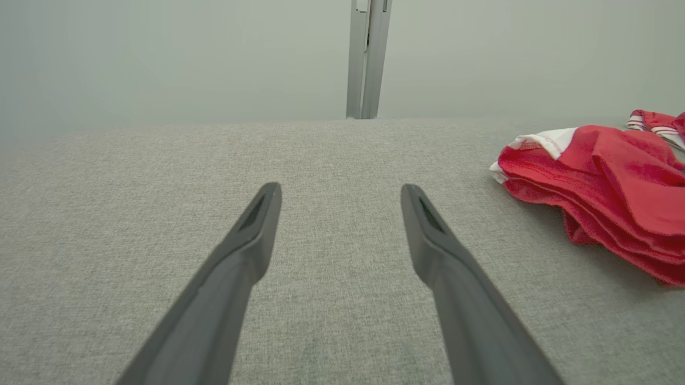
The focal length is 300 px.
The straight-line distance between the surface at (557, 84) and the surface at (188, 224) is 88cm.
The straight-line distance between the surface at (367, 90) and the surface at (510, 327) is 67cm.
The straight-line distance between the surface at (627, 174) and the surface at (211, 60) is 66cm.
In camera coordinates, the surface at (211, 60) has a depth of 59cm.
